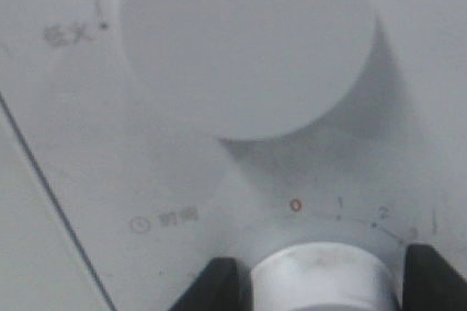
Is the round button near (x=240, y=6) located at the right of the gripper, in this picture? No.
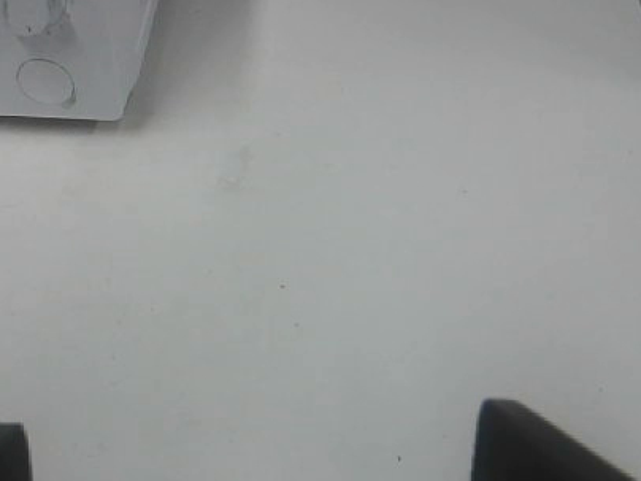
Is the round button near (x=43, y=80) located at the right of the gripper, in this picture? No.
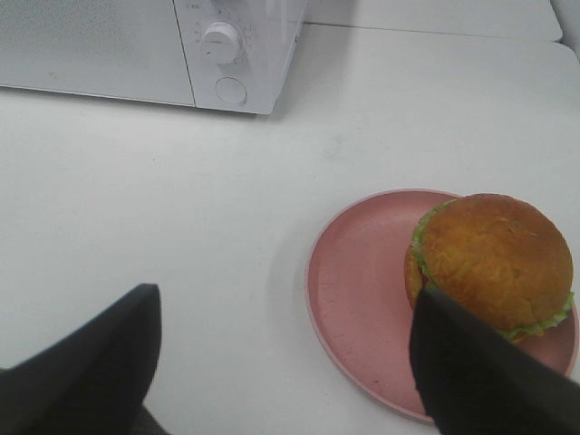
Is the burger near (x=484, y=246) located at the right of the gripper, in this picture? Yes.
